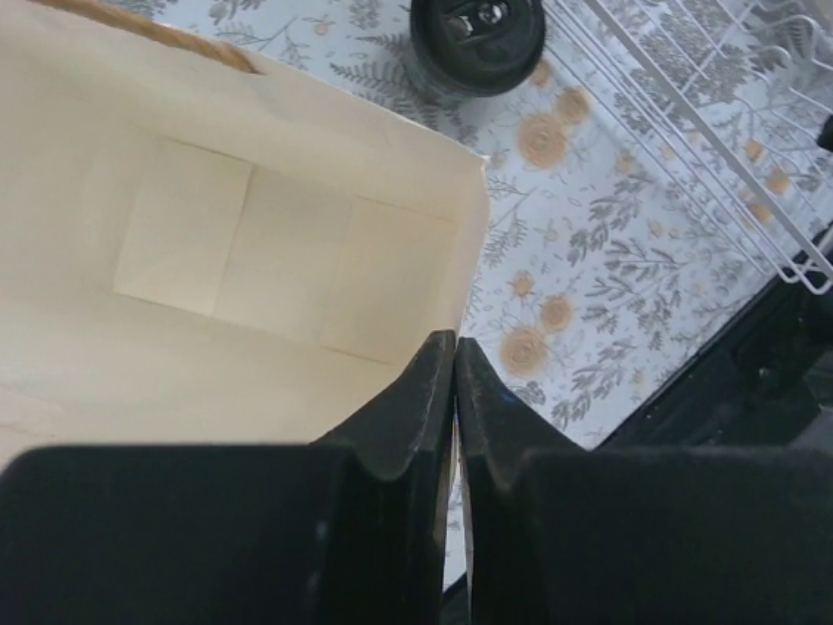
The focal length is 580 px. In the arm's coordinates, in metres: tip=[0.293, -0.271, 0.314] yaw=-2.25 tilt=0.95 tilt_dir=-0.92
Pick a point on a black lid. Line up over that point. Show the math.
Black lid: at (478, 19)
Where the gripper would land: (332, 312)
Error right in the picture ≈ 0.072 m
Error up in the picture ≈ 0.177 m
Picture right, in the arm's axes = (cos(yaw), sin(yaw)) = (cos(-2.25), sin(-2.25)) = (-0.628, -0.778)
Picture up, in the arm's axes = (-sin(yaw), cos(yaw)) = (0.778, -0.628)
Move = error right × picture right + error up × picture up = 0.072 × (-0.628, -0.778) + 0.177 × (0.778, -0.628) = (0.092, -0.167) m
Goal = tip + move = (0.293, -0.271) + (0.092, -0.167) = (0.385, -0.438) m
Distance to move = √(0.092² + (-0.167)²) = 0.191 m
Lined up before the move (within 0.02 m)? 0.191 ≥ 0.02, so no
